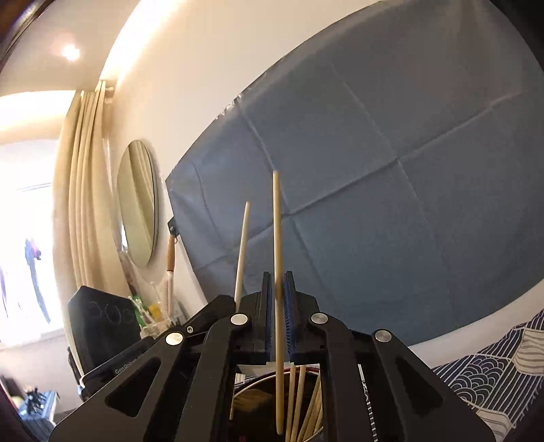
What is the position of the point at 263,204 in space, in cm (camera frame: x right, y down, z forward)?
(-1.7, -4.3, 40.0)

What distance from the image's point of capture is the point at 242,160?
416 millimetres

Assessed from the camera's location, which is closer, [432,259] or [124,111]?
[432,259]

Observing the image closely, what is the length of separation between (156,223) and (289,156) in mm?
555

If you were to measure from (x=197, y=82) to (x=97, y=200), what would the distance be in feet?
2.969

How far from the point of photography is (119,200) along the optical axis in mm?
932

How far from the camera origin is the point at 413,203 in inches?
9.77

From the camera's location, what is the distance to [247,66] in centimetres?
37.9

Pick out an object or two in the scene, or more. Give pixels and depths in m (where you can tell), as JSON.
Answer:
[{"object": "round mirror", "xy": [138, 202]}, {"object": "dark holder", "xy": [262, 391], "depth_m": 0.150}]

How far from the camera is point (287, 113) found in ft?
1.126

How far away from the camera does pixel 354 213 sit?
11.96 inches

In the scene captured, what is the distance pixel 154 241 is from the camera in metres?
0.696

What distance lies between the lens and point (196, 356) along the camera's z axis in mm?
62

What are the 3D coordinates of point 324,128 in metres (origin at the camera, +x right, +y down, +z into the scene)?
(0.087, -0.161, 0.310)

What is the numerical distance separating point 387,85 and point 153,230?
79.3cm

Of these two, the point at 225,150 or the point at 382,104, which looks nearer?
the point at 382,104

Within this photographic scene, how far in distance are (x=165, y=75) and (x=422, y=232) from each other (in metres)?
0.961

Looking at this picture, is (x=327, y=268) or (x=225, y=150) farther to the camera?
(x=225, y=150)
